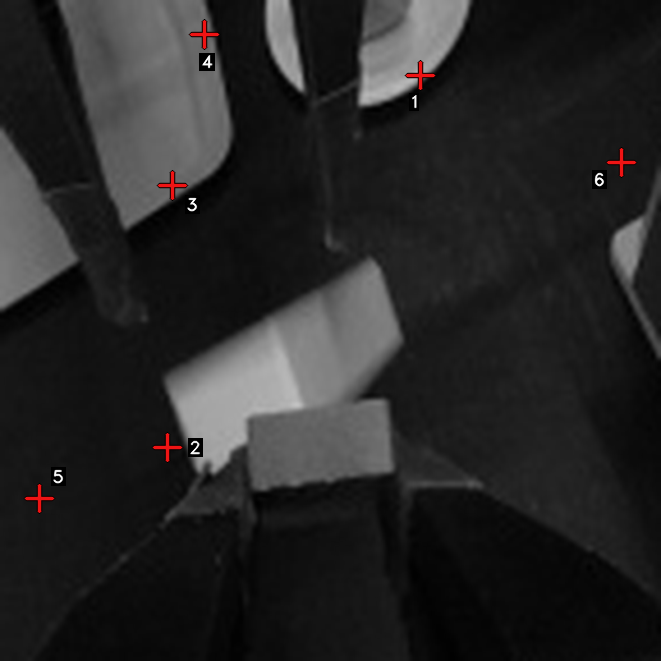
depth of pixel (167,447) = 317 mm.
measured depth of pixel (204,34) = 380 mm.
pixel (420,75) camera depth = 348 mm.
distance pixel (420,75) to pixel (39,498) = 230 mm.
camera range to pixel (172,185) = 356 mm.
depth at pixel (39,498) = 319 mm.
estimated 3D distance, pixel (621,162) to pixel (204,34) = 209 mm.
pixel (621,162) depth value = 325 mm.
